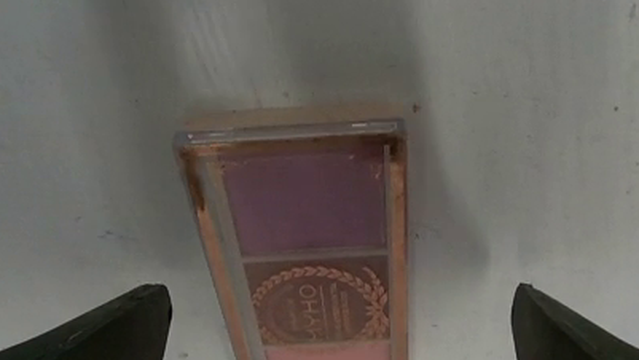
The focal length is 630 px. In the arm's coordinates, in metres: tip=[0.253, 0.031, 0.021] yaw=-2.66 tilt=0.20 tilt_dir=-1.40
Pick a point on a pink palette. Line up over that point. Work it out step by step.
Pink palette: pixel (298, 199)
Going straight down, the gripper lands at: (338, 275)
Offset right in the picture ≈ -0.008 m
Offset up in the picture ≈ 0.023 m
Picture right, in the arm's axes = (cos(yaw), sin(yaw)) = (cos(-2.66), sin(-2.66)) = (-0.886, -0.463)
Picture up, in the arm's axes = (-sin(yaw), cos(yaw)) = (0.463, -0.886)
Move = offset right × picture right + offset up × picture up = -0.008 × (-0.886, -0.463) + 0.023 × (0.463, -0.886) = (0.018, -0.017) m
Target = tip + move = (0.253, 0.031) + (0.018, -0.017) = (0.271, 0.014) m
Length of the move = √(0.018² + (-0.017)²) = 0.025 m
Lined up before moving (within 0.02 m)? 0.025 ≥ 0.02, so no
